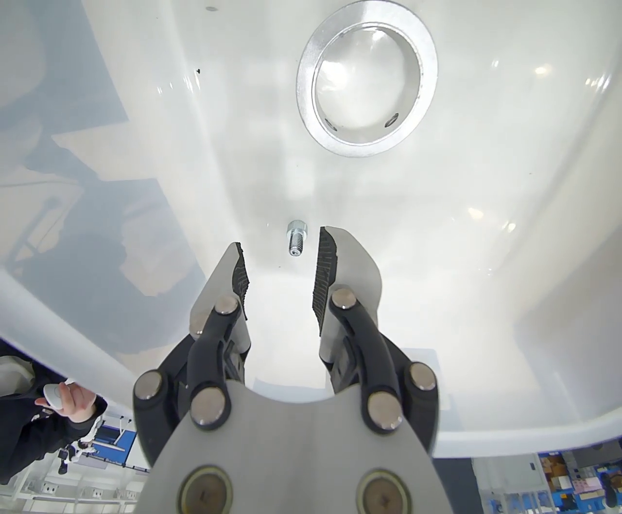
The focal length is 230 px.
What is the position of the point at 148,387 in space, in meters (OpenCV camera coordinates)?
(-0.043, 0.040, 0.065)

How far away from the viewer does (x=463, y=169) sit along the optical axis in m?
0.108

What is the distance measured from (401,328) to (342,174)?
0.535ft

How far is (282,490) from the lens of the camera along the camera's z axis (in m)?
0.044

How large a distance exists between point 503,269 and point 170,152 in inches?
8.45

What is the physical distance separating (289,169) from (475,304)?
0.587ft

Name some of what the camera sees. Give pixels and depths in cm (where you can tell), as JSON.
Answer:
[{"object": "metal ring", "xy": [366, 78]}, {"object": "small bolt", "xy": [295, 237], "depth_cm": 13.6}]

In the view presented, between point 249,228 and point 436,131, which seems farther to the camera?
point 249,228

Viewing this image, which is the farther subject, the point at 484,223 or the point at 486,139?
the point at 484,223

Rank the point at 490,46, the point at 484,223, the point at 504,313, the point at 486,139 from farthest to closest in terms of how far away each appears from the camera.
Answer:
the point at 504,313 → the point at 484,223 → the point at 486,139 → the point at 490,46

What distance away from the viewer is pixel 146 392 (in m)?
0.064

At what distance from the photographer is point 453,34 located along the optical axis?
7.6 cm

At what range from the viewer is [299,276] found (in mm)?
171

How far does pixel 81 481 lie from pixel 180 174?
5.370m

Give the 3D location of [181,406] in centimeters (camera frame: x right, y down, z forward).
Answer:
(-3.3, 4.5, 6.3)

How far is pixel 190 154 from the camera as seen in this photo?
0.375 feet

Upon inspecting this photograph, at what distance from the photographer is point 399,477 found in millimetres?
45

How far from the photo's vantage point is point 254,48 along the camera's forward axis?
0.084 meters
